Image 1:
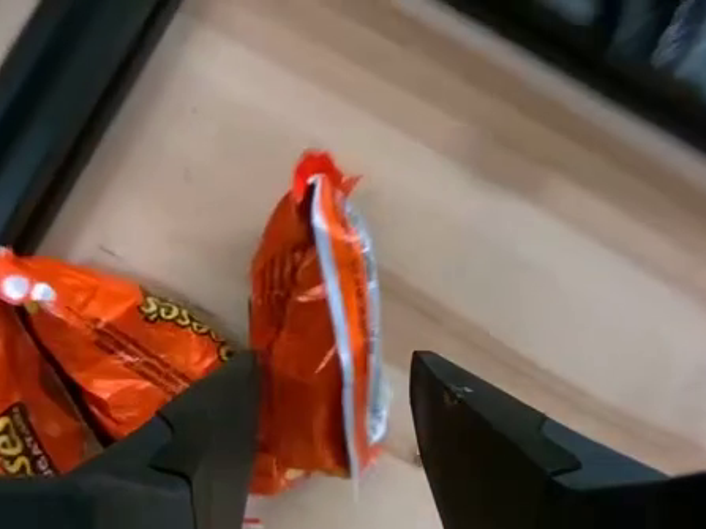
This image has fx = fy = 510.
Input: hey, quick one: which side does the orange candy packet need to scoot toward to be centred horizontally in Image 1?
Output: Right
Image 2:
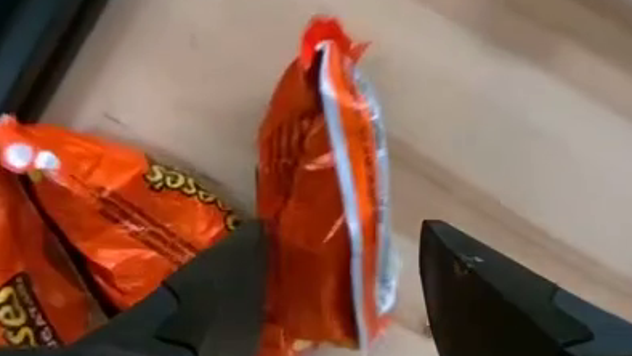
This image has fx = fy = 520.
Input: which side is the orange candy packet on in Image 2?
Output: Left
